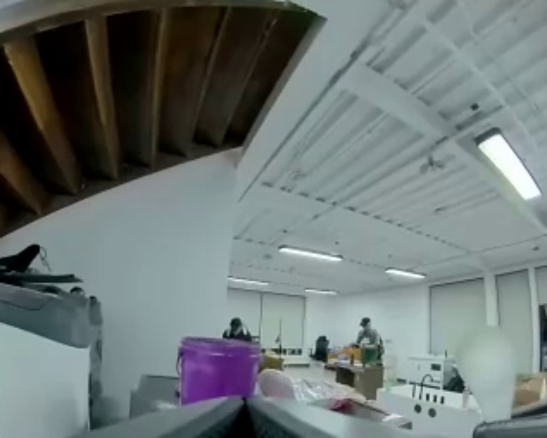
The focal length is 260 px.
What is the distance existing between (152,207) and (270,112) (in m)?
1.017

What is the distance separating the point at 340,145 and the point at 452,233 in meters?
2.714

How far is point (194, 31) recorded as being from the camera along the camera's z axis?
3.434 feet

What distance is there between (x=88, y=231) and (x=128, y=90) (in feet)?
3.036

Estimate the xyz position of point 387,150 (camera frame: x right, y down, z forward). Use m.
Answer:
(1.015, -0.626, 2.311)

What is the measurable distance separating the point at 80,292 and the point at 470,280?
6.799 m

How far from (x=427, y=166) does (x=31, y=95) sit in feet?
7.812

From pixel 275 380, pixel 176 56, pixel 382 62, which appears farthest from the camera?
pixel 382 62

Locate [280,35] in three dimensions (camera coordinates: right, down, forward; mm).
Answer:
(60, -1015, 1345)

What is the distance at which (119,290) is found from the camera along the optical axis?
4.799ft

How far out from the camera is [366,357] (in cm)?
420.1

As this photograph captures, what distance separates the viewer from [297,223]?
367.3 centimetres

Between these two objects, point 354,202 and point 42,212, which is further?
point 354,202

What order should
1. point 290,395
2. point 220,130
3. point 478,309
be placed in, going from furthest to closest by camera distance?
point 478,309 → point 220,130 → point 290,395

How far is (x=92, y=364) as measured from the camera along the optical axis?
930mm

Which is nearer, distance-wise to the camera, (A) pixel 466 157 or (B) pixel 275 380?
(B) pixel 275 380

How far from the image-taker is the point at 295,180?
2842 millimetres

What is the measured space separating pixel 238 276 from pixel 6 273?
14.528ft

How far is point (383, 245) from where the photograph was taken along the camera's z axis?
13.953 feet

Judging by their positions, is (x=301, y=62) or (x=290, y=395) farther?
(x=301, y=62)

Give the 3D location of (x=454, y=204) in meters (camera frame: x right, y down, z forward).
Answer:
(2.205, -0.247, 2.962)

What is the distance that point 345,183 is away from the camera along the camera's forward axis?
284.8 cm

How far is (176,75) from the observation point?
125.1cm
